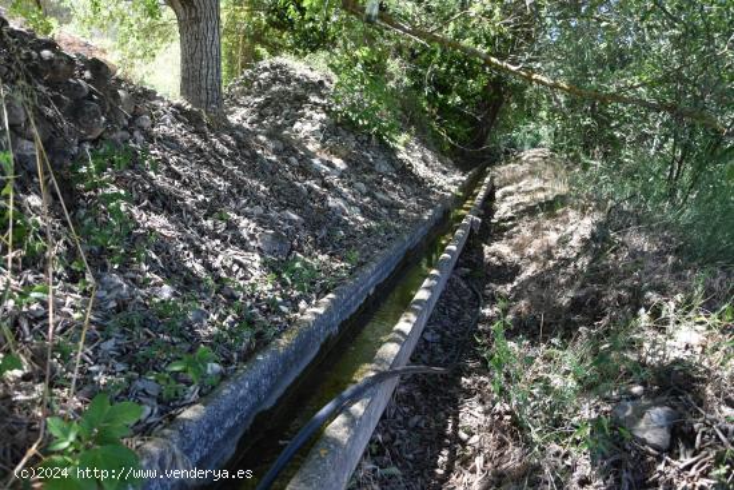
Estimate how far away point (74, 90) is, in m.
3.188
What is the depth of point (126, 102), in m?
3.771
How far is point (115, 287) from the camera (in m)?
2.551
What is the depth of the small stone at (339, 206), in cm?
534.0
